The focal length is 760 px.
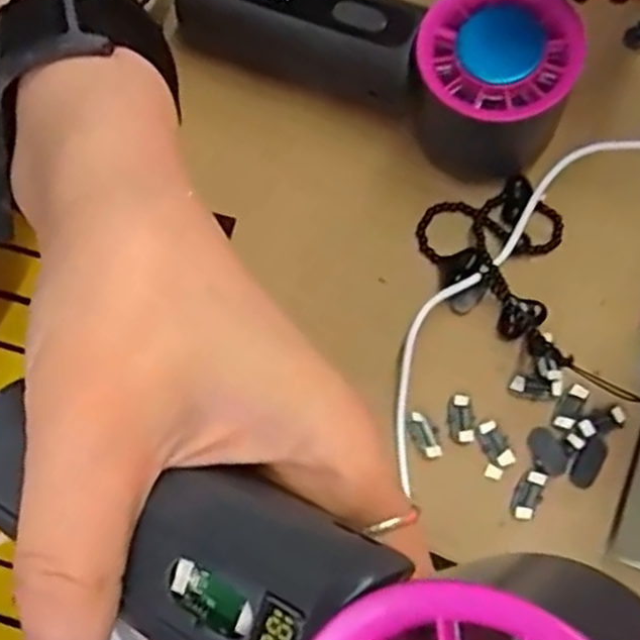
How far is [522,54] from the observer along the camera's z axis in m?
0.27

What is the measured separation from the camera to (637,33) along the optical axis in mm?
333

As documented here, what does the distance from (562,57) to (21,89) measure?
0.18 m

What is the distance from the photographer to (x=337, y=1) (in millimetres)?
290

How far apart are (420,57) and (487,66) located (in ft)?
0.08

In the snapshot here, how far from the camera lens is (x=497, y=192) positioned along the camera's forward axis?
0.31 metres

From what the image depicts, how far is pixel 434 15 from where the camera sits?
279 millimetres

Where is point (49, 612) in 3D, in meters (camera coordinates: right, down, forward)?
(-0.050, 0.054, 0.137)

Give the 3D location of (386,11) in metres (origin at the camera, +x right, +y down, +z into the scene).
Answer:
(0.025, -0.114, 0.291)

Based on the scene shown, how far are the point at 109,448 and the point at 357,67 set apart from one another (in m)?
0.20

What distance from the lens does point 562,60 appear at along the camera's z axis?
27.0cm

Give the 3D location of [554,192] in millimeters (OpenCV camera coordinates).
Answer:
(95, -51, 311)

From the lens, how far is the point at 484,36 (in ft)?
0.90

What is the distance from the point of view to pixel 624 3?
0.33m

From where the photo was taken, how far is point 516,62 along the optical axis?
27.0cm

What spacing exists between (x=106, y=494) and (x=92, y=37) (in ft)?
0.40
